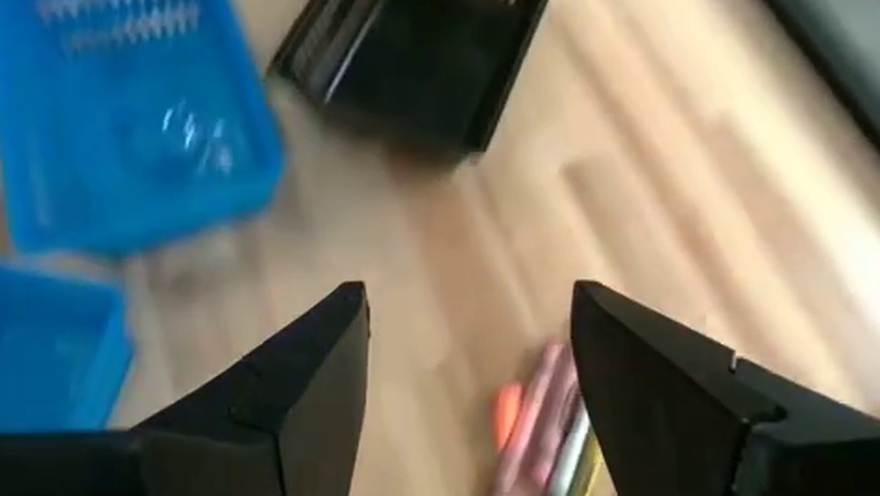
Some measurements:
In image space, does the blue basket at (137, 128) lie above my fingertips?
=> Yes.
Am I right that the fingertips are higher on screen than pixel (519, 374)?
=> Yes.
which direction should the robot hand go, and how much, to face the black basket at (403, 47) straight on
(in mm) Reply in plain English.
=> Adjust 22mm to the left and 16mm up.
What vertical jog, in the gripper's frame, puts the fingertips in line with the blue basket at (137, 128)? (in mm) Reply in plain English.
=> Shift 21mm down.
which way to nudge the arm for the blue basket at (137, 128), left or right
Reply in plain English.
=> Left.
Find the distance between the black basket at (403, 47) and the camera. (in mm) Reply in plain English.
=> I'd say 361mm.
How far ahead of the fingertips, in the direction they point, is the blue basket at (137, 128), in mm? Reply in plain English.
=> About 224mm.
